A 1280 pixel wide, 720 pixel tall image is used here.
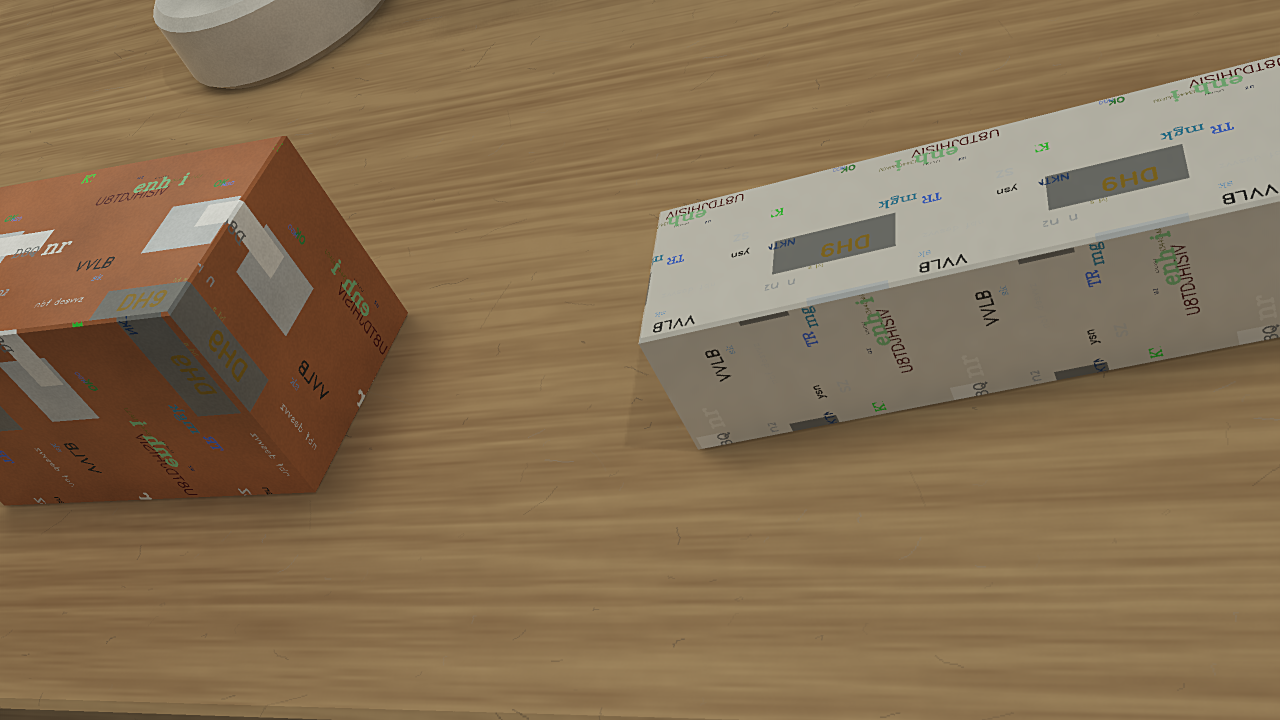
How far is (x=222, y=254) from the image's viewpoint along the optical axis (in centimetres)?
39.0

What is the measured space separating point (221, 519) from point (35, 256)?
0.088 metres

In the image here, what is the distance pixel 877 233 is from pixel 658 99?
0.166 meters

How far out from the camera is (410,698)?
1.147ft

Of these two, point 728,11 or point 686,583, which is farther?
point 728,11

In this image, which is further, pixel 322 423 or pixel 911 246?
pixel 322 423

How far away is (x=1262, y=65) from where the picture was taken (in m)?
0.326

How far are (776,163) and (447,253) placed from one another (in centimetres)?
10.7

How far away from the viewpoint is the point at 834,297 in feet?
1.080

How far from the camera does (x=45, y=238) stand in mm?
429

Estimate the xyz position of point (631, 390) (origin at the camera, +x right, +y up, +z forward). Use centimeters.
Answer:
(-0.2, -0.8, 39.4)

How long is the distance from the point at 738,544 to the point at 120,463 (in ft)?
0.625

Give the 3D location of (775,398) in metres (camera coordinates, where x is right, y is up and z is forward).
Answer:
(0.031, -0.009, 0.353)

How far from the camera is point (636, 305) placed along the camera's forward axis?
418 mm

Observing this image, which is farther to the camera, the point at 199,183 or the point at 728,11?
the point at 728,11

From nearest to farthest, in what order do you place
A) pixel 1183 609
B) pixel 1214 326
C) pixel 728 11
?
pixel 1183 609 < pixel 1214 326 < pixel 728 11

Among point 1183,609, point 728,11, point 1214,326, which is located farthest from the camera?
point 728,11

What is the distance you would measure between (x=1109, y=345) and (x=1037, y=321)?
1.7 cm

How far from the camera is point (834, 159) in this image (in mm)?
429

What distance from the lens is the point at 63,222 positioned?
43.1 cm

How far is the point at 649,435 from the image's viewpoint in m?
0.380

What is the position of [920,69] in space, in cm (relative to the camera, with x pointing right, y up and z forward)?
(8.0, 8.3, 44.2)

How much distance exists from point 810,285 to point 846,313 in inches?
0.40
